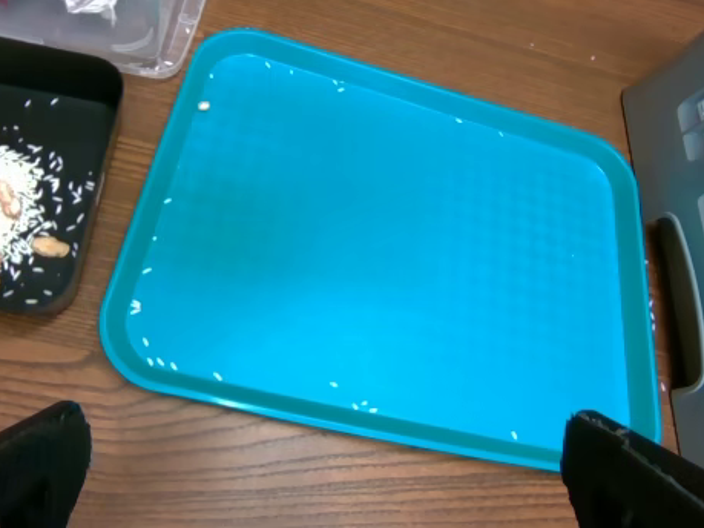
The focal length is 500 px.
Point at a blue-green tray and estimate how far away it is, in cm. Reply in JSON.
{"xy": [379, 284], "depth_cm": 37.8}
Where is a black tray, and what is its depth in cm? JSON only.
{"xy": [17, 72], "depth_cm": 35.6}
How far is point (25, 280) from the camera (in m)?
0.321
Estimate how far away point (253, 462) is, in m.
0.317
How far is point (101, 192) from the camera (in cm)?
34.8
